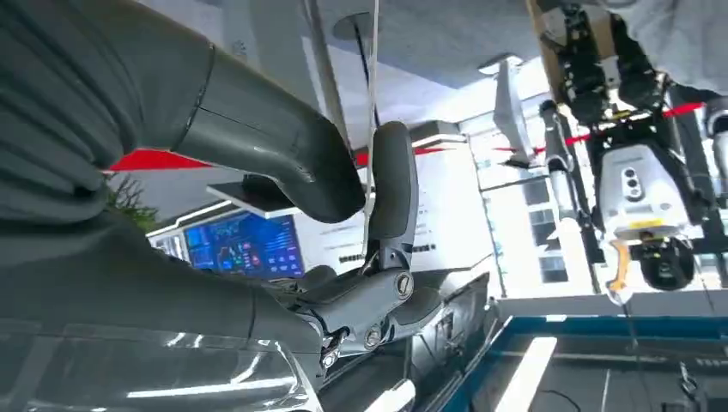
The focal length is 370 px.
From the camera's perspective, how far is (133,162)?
0.920m

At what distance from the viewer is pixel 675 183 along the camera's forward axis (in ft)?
4.735

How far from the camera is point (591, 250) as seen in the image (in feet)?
19.817

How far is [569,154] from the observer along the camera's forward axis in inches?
69.01

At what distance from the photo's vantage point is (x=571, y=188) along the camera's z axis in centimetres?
173.4

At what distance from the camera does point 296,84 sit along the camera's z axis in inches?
47.92

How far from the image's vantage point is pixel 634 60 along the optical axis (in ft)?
4.982

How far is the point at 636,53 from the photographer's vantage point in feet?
4.980

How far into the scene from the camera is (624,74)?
1.548 m
